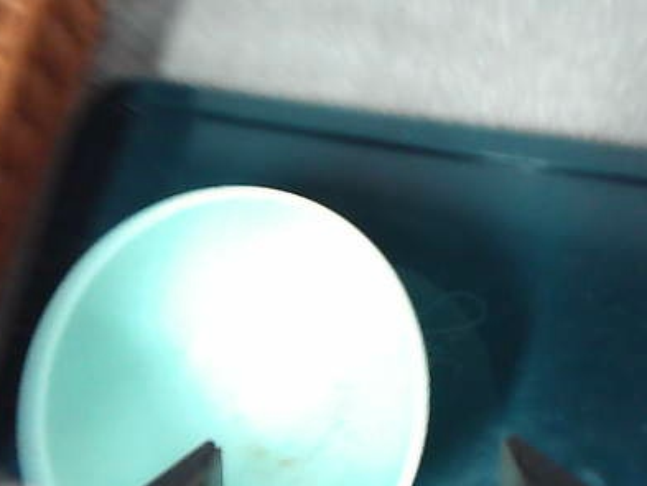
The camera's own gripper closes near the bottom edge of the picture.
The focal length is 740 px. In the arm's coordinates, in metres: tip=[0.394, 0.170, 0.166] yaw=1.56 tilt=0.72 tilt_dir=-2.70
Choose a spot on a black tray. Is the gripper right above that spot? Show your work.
Black tray: pixel (609, 292)
Going straight down, the gripper lands at: (496, 477)
Gap right in the picture ≈ 0.038 m
Gap up in the picture ≈ 0.056 m
Picture right, in the arm's axes = (cos(yaw), sin(yaw)) = (cos(1.56), sin(1.56)) = (0.011, 1.000)
Picture up, in the arm's axes = (-sin(yaw), cos(yaw)) = (-1.000, 0.011)
Move = gap right × picture right + gap up × picture up = 0.038 × (0.011, 1.000) + 0.056 × (-1.000, 0.011) = (-0.056, 0.039) m
New position = tip + move = (0.394, 0.170) + (-0.056, 0.039) = (0.338, 0.209) m
Length of the move = √((-0.056)² + 0.039²) = 0.068 m
Lined up (within 0.02 m)? 0.068 ≥ 0.02, so no
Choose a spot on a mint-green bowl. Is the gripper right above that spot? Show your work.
Mint-green bowl: pixel (236, 317)
Going straight down, the gripper lands at: (496, 477)
Gap right in the picture ≈ -0.087 m
Gap up in the picture ≈ 0.054 m
Picture right, in the arm's axes = (cos(yaw), sin(yaw)) = (cos(1.56), sin(1.56)) = (0.011, 1.000)
Picture up, in the arm's axes = (-sin(yaw), cos(yaw)) = (-1.000, 0.011)
Move = gap right × picture right + gap up × picture up = -0.087 × (0.011, 1.000) + 0.054 × (-1.000, 0.011) = (-0.055, -0.086) m
New position = tip + move = (0.394, 0.170) + (-0.055, -0.086) = (0.339, 0.084) m
Length of the move = √((-0.055)² + (-0.086)²) = 0.102 m
Lined up (within 0.02 m)? 0.102 ≥ 0.02, so no
